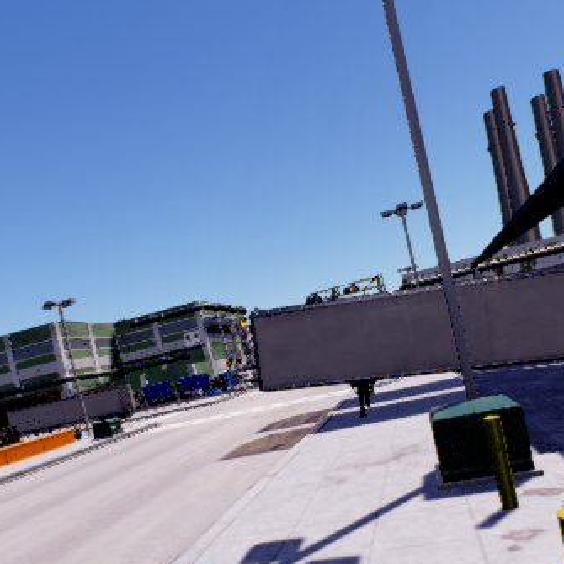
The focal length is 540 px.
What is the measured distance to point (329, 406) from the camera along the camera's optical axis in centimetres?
2585

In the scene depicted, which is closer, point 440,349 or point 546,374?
point 440,349

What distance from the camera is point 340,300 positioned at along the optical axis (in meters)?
18.3

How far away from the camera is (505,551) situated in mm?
5288

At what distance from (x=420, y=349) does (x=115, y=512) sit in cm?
1055

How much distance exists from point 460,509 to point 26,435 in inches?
2829

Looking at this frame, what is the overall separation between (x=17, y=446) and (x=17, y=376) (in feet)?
174

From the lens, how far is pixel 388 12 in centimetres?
1049

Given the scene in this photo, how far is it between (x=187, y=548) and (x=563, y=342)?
525 inches

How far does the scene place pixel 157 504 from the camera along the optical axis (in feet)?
40.0

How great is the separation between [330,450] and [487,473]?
5.70 m

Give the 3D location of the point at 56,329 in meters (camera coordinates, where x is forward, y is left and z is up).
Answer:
(77.21, 32.56, -7.39)

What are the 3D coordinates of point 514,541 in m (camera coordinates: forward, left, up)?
(5.50, -2.54, -2.84)

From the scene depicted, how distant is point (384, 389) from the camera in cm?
2551

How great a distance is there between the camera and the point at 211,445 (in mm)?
20872

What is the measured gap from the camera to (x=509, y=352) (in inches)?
662

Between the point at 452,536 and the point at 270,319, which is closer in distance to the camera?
the point at 452,536

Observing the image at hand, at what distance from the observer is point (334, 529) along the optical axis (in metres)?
7.07

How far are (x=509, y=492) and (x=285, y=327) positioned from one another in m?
12.5

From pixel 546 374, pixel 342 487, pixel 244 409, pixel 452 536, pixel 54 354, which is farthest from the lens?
pixel 54 354

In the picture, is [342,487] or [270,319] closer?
[342,487]

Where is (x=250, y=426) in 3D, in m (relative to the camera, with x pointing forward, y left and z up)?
(24.51, 1.50, -6.95)

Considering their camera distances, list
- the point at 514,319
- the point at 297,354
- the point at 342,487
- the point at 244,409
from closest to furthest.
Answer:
the point at 342,487 → the point at 514,319 → the point at 297,354 → the point at 244,409
